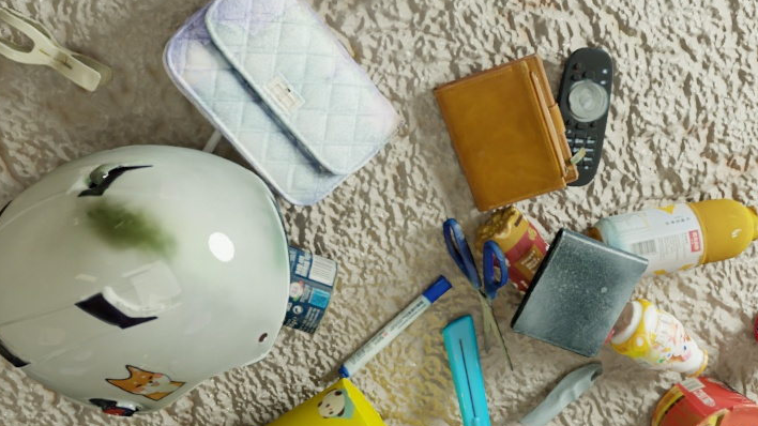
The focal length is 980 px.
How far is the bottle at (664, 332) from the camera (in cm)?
104.3
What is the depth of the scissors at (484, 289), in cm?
97.0
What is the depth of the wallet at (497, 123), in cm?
93.8
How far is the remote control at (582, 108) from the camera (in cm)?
96.1
